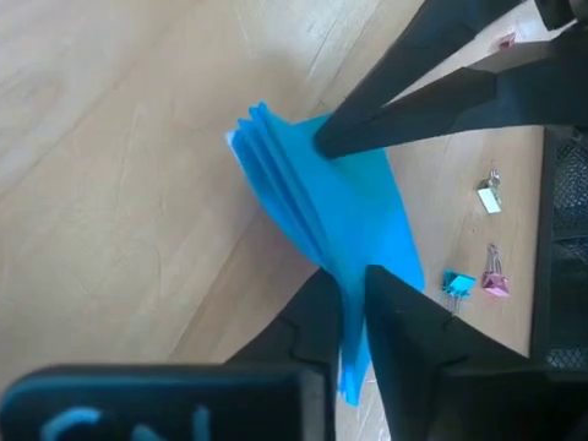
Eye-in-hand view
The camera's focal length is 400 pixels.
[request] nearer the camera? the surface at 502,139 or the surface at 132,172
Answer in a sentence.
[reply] Of the surface at 502,139 and the surface at 132,172, nearest the camera position is the surface at 132,172.
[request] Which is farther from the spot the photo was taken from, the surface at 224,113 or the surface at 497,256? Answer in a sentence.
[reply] Between the surface at 224,113 and the surface at 497,256, the object deeper in the scene is the surface at 497,256.
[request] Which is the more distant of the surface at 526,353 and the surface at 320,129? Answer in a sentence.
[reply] Between the surface at 526,353 and the surface at 320,129, the greater distance from the camera belongs to the surface at 526,353.
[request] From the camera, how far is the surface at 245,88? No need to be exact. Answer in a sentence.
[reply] From the viewpoint of this photo, the surface at 245,88 is 11 cm away.
